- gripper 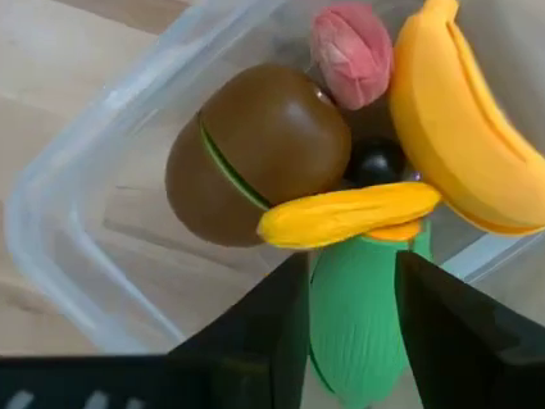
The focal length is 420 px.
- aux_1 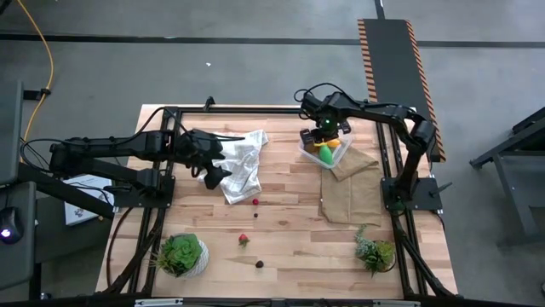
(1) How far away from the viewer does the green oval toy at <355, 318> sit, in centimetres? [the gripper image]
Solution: Measured from the camera, the green oval toy at <355, 318> is 14.3 cm away.
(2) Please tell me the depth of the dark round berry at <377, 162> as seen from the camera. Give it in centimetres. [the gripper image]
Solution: As far as I can tell, the dark round berry at <377, 162> is 14.5 cm from the camera.
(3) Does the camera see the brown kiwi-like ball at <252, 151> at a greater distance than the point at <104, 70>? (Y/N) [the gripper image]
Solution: N
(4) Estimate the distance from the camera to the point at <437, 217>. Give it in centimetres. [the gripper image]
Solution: The distance between the lens and the point at <437, 217> is 17.4 cm.
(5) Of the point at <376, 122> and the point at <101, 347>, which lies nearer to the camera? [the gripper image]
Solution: Of the two, the point at <376, 122> and the point at <101, 347>, the one nearest the camera is the point at <376, 122>.
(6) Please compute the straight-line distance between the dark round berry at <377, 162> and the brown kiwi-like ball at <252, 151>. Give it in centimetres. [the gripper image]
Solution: The distance separating the dark round berry at <377, 162> and the brown kiwi-like ball at <252, 151> is roughly 4.7 cm.
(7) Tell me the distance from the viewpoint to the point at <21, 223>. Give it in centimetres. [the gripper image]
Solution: The point at <21, 223> appears at a camera distance of 20.8 cm.
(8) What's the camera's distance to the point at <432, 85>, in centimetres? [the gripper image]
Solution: From where the picture was taken, the point at <432, 85> is about 12.8 cm away.
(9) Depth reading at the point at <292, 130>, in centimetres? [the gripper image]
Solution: The range from the camera to the point at <292, 130> is 12.7 cm.
